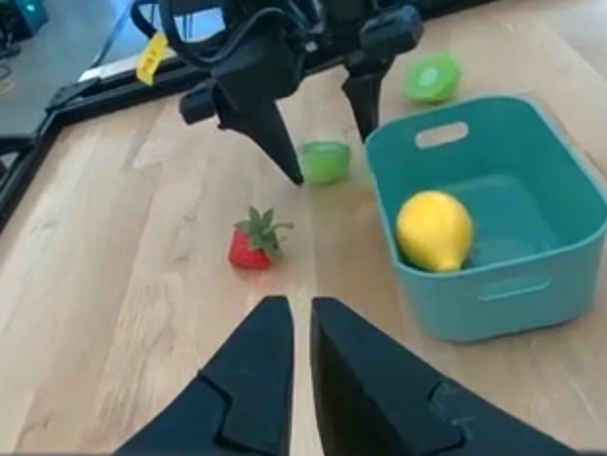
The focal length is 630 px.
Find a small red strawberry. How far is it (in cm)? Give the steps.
Location: (255, 232)
Opposite edges: (248, 267), (269, 208)
Size in pixels = √((269 - 248)² + (267 - 208)²) = 63 px
Real size ≈ 4.2 cm
Distance = focal length × real size / size in pixels = 630 × 4.2 / 63 = 42.0 cm
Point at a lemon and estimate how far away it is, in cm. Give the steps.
Location: (432, 217)
Opposite edges: (395, 231), (471, 231)
Size in pixels = 471 - 395 = 76 px
Real size ≈ 4.1 cm
Distance = focal length × real size / size in pixels = 630 × 4.1 / 76 = 34.0 cm
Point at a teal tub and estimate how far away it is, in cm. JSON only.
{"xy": [481, 149], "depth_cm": 40.8}
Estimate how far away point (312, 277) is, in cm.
40.4
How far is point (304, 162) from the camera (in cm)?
49.1
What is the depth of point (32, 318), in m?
0.468
